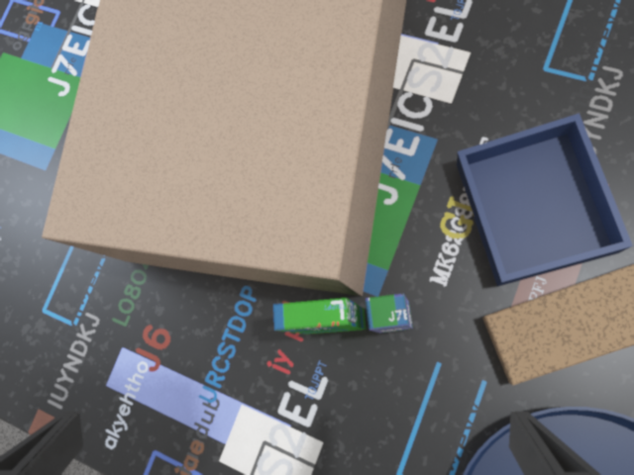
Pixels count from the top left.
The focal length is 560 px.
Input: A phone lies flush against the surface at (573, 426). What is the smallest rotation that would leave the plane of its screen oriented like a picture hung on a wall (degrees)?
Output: 90 deg
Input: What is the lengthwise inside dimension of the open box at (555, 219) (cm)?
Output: 7 cm
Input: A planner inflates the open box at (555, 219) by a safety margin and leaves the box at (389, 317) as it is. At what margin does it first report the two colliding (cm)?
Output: 5 cm
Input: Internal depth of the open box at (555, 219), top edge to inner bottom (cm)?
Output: 2 cm
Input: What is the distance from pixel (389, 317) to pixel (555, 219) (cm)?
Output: 11 cm
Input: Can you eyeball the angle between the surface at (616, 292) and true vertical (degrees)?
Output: 90 deg
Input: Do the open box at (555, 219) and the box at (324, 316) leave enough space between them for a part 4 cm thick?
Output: Yes
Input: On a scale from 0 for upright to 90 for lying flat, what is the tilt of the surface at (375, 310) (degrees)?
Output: 90 deg
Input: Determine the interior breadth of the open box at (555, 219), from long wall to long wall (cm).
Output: 6 cm
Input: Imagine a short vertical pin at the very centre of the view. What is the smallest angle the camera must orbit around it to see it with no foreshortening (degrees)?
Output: 74 deg
